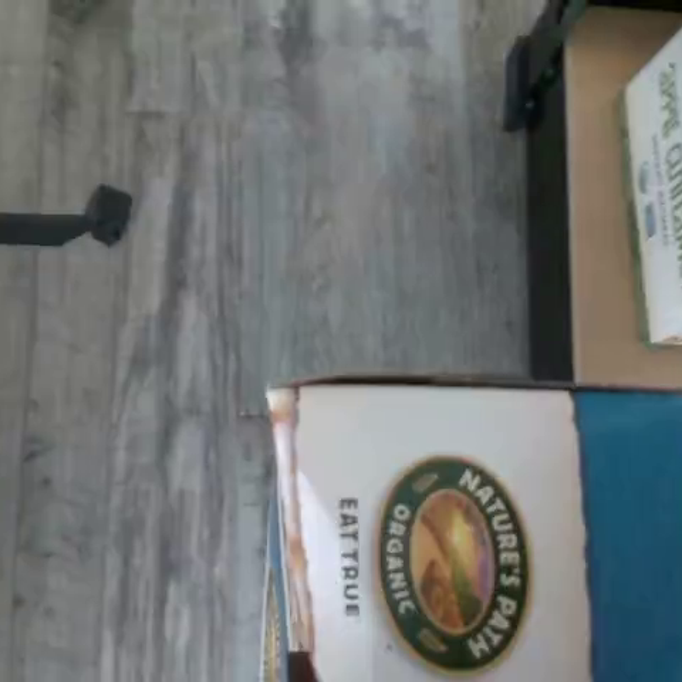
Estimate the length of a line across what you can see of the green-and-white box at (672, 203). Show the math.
True span ≈ 12.9 cm
Edges: (672, 40), (672, 343)
Span in the image = 343 − 40 = 303 px
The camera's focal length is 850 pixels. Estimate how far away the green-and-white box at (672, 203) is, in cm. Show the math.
Distance = focal length × true span ÷ span in the image = 850 × 12.9 ÷ 303 = 36.2 cm
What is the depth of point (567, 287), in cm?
41.3
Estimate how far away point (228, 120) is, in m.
0.502
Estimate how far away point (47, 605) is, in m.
0.450
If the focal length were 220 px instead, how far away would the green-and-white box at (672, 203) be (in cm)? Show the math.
Distance = focal length × true span ÷ span in the image = 220 × 12.9 ÷ 303 = 9.4 cm
